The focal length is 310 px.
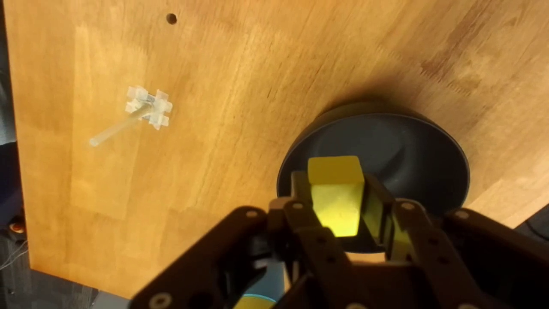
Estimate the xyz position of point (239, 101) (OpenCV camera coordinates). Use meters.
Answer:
(-0.038, -0.057, 0.327)

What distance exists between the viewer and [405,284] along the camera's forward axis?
3.46 inches

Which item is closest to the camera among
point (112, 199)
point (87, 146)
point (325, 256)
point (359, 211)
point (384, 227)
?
point (325, 256)

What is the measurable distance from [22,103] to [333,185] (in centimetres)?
38.5

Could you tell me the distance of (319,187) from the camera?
151 mm

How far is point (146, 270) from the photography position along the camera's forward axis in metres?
0.526

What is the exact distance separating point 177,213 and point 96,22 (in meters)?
0.252

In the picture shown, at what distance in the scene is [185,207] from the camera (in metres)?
0.428

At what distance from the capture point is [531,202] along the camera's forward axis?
362 millimetres

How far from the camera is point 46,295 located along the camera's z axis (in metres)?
2.109

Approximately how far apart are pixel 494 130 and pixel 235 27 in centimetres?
27.2

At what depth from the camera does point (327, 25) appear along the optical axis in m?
0.274

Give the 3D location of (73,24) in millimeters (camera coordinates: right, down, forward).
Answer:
(-191, -126, 298)

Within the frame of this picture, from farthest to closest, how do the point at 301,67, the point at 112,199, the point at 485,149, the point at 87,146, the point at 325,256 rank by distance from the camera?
1. the point at 112,199
2. the point at 87,146
3. the point at 485,149
4. the point at 301,67
5. the point at 325,256

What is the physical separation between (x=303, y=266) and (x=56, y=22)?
0.339 metres

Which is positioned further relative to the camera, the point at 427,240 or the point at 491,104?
the point at 491,104

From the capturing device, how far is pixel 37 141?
387 millimetres

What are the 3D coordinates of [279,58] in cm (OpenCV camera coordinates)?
(0.3, -9.2, 29.6)

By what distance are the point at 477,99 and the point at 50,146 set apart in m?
0.480

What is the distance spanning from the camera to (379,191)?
0.144 metres

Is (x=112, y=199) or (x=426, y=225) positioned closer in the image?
(x=426, y=225)

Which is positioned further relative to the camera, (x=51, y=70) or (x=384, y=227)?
(x=51, y=70)

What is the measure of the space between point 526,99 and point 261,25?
25.4 centimetres
